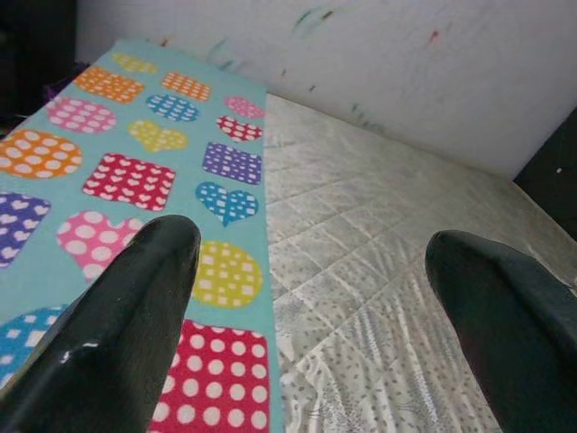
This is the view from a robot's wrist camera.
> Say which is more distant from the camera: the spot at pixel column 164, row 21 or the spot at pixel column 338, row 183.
the spot at pixel column 164, row 21
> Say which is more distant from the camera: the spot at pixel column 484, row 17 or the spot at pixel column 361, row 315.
the spot at pixel column 484, row 17
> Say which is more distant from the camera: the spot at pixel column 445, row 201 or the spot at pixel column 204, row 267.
the spot at pixel column 445, row 201
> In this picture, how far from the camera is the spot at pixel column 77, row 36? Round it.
113 cm
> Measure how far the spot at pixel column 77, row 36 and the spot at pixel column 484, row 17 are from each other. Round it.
131 cm
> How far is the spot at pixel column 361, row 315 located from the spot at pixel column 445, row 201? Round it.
67 cm
